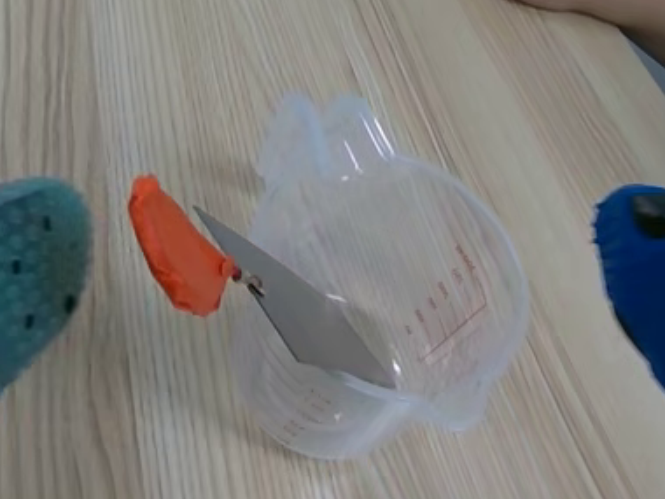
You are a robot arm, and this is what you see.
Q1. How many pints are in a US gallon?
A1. There are 8 pints in a US gallon.

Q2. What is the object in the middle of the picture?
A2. A clear plastic measuring cup

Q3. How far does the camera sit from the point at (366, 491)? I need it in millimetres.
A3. 265

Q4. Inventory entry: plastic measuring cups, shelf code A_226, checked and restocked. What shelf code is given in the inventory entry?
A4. The shelf code is A_226.

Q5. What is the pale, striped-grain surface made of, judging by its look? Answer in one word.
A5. Wood

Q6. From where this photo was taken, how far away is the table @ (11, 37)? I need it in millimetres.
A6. 334

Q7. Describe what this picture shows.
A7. A clear plastic measuring cup sits on a light wood-grain table with a grey, pointed blade-like tool with an orange handle resting in it, while a teal gripper tip and a blue one show at the sides.

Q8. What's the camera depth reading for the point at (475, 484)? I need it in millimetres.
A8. 278

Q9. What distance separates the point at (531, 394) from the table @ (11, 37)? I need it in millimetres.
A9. 296

